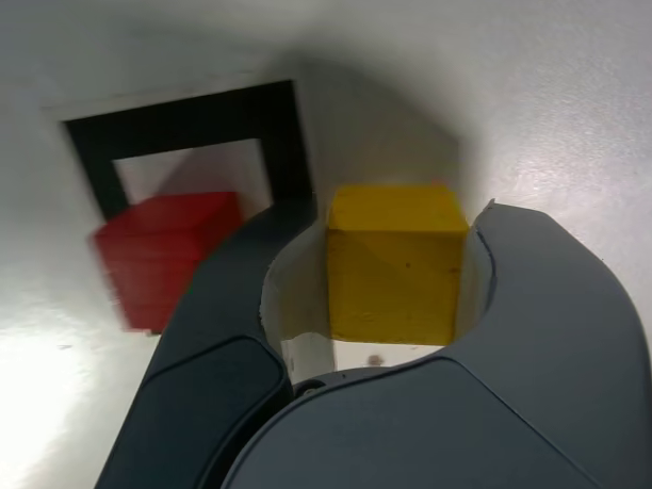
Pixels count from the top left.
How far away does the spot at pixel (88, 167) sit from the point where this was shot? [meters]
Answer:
Around 0.172m.
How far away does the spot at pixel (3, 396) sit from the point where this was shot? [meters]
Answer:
Around 0.244m.
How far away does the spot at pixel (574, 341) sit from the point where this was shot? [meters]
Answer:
Around 0.063m.
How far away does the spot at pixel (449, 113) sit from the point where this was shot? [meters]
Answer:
Around 0.145m.
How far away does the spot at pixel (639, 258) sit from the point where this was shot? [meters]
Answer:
Around 0.158m.
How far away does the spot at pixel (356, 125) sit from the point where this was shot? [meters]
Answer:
Around 0.151m.
